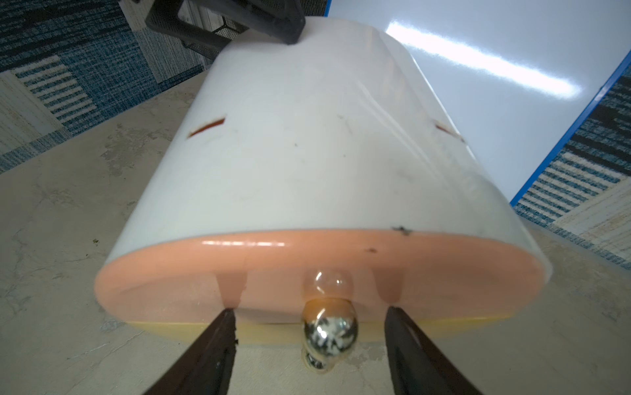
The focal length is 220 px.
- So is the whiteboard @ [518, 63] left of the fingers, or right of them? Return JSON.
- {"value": "right"}
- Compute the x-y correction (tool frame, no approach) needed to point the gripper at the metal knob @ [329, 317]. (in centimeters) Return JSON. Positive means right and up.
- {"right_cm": 0.6, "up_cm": 1.5}
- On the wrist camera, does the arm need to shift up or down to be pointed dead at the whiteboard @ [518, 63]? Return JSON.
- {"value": "up"}
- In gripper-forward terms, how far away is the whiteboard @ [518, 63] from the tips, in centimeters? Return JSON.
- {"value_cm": 19.0}
